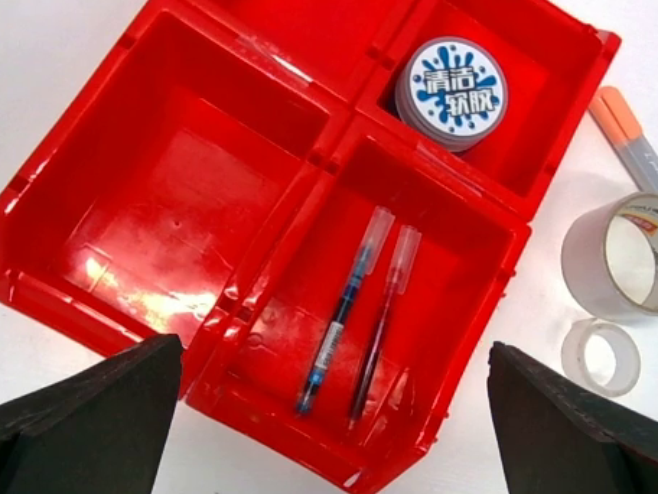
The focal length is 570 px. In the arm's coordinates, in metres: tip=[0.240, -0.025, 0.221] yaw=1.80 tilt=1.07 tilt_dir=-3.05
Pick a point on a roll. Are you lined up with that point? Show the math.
Roll: at (452, 91)
Where the gripper would land if lowered vertically: (264, 370)
Error right in the image ≈ 0.095 m
Error up in the image ≈ 0.156 m
Image right, in the arm's axes = (cos(yaw), sin(yaw)) = (cos(1.80), sin(1.80)) = (-0.227, 0.974)
Image up, in the arm's axes = (-sin(yaw), cos(yaw)) = (-0.974, -0.227)
Move = error right × image right + error up × image up = 0.095 × (-0.227, 0.974) + 0.156 × (-0.974, -0.227) = (-0.174, 0.057) m
New position = tip + move = (0.240, -0.025) + (-0.174, 0.057) = (0.066, 0.032) m
Length of the move = √((-0.174)² + 0.057²) = 0.183 m
Lined up (within 0.02 m)? 0.183 ≥ 0.02, so no
